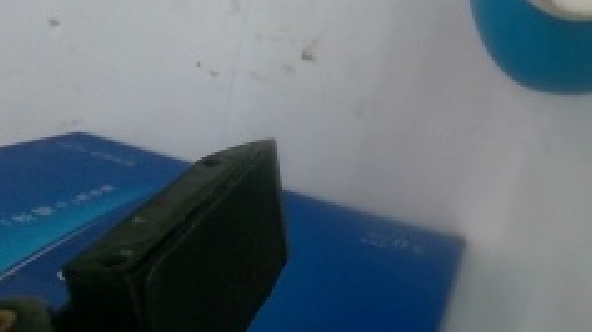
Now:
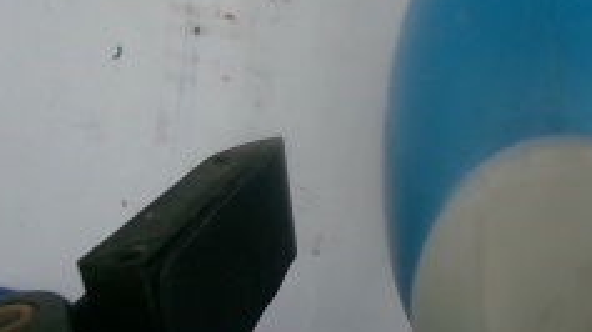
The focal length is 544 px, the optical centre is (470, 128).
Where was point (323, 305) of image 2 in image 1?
[361, 162]
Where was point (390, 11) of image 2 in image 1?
out of view
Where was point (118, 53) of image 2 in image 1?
out of view
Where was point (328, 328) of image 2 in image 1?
[363, 182]
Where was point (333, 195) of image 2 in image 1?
[377, 66]
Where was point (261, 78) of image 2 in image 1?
out of view
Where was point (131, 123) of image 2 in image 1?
out of view
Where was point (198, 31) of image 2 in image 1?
out of view
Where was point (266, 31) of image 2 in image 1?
out of view
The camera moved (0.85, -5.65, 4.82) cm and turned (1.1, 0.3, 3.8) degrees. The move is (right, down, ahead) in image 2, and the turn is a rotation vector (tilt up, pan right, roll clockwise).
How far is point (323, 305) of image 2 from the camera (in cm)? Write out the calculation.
Same point in image 1: (361, 162)
Lens distortion: small
With the camera's turn undone = (361, 162) rotated by (-1.1, -0.3, -3.8) degrees = (361, 180)
Parallax in y = 180 - 305 = -125 px
Pixels from centre = 180 - 128 = 52 px
Depth = (focal length * move down - pixels from centre * move ahead) / parallax = (544 * (-5.65) - 52 * 4.82) / (-125) = (-3073.6 - 250.64) / (-125) = -3324.24 / (-125) = 26.6 cm
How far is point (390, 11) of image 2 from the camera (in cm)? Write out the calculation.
Same point in image 1: out of view, so can't triangulate
Depth by eye ~ 23.5 cm
